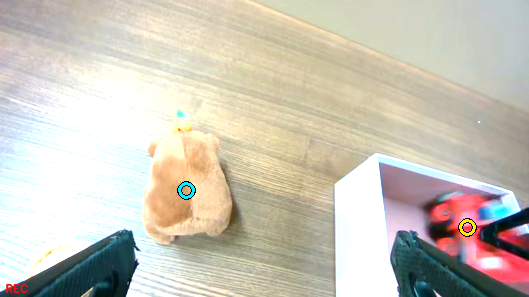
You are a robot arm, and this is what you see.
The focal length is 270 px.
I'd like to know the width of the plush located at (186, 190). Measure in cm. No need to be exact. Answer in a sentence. The plush located at (186, 190) is approximately 7 cm in width.
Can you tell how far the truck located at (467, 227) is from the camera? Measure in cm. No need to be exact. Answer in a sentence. The camera sees the truck located at (467, 227) at a depth of 31 cm.
